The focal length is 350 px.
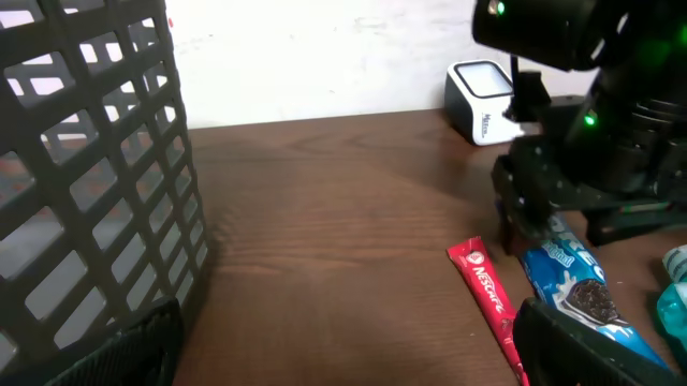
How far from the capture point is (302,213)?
388mm

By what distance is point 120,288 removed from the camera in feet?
0.578

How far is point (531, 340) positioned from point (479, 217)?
0.979 ft

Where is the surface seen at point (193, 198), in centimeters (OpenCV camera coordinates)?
(-11.6, 0.4, 26.4)

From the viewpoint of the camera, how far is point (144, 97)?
18.4 centimetres

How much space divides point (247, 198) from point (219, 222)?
4.7 cm

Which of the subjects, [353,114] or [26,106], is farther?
[353,114]

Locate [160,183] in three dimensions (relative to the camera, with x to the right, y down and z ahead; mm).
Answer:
(-110, -6, 206)

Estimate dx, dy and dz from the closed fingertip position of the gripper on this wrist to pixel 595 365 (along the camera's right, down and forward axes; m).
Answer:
(0.049, -0.001, -0.029)

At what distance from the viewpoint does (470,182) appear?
0.422m

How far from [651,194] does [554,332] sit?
0.188 m

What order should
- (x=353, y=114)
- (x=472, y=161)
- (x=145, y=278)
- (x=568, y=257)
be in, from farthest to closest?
1. (x=353, y=114)
2. (x=472, y=161)
3. (x=568, y=257)
4. (x=145, y=278)

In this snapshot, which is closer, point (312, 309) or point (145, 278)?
point (145, 278)

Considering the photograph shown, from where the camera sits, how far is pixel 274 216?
38.7 cm

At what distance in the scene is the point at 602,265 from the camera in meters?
0.309

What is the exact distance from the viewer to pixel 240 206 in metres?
0.404

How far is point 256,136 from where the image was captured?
1.799 feet

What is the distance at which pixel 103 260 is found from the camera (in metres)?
0.162

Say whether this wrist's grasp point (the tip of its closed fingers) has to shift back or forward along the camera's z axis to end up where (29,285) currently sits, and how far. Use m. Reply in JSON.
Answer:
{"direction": "forward", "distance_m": 0.029}

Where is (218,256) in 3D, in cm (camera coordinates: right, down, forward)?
(-12.5, 6.2, 34.0)

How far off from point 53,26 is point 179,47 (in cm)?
44.5

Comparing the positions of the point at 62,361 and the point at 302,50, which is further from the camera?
the point at 302,50

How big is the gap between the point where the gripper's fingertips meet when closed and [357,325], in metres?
0.192

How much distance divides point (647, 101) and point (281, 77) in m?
0.480

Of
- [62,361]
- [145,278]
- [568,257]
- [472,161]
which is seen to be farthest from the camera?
[472,161]

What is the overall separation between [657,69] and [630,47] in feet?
0.051

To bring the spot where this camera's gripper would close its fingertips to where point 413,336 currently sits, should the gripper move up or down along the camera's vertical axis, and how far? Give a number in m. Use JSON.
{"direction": "down", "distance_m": 0.075}
